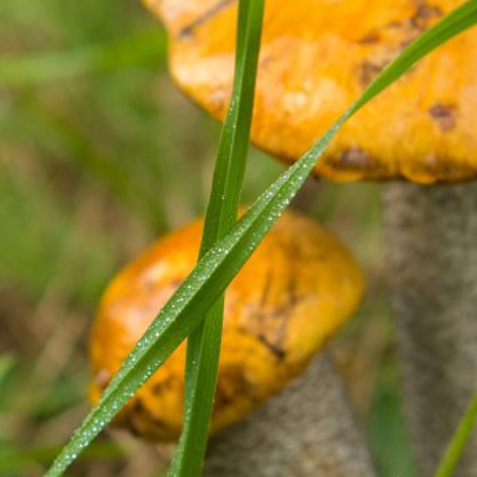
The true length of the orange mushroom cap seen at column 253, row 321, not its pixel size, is 5cm.
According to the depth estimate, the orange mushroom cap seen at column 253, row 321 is 27cm from the camera.
